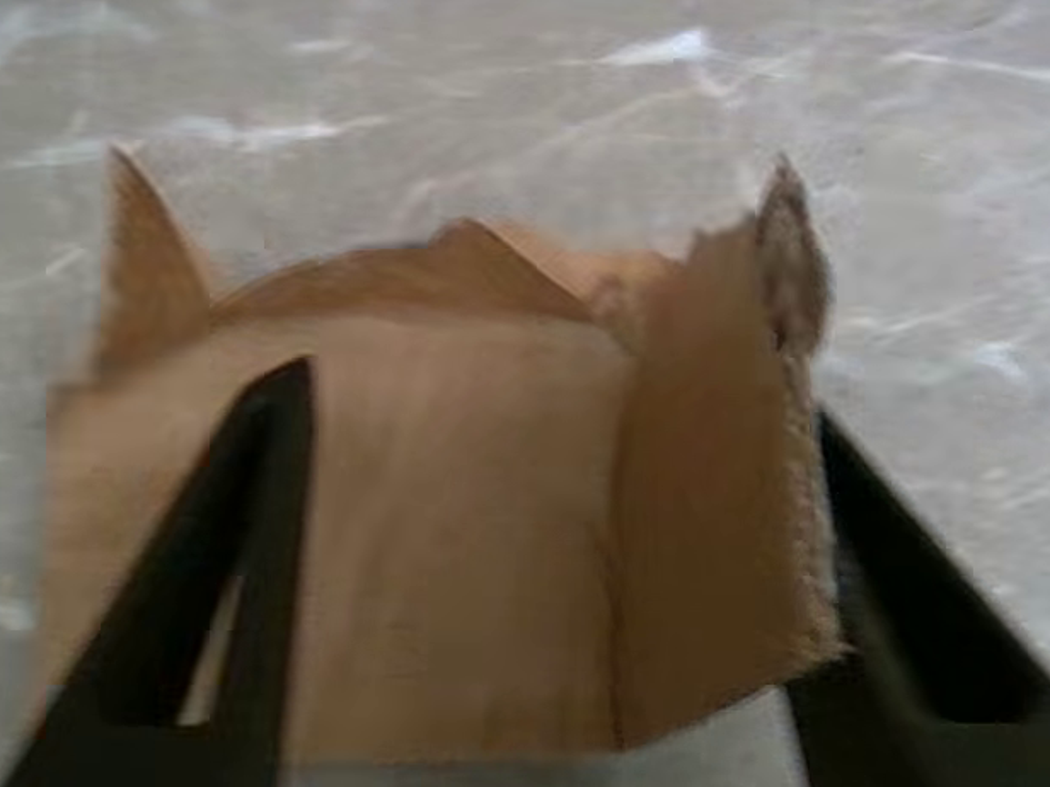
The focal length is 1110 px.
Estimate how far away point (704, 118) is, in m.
0.184
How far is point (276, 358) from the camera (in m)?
0.166
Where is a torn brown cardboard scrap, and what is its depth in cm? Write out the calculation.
Pixel: (568, 576)
Endpoints: (437, 758), (444, 230)
Size in pixels = √((444 − 437)² + (758 − 230)²) = 528 px
Physical size ≈ 7.8 cm
Distance from the camera = focal length × physical size / size in pixels = 1110 × 7.8 / 528 = 16.4 cm
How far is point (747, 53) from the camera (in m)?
0.186
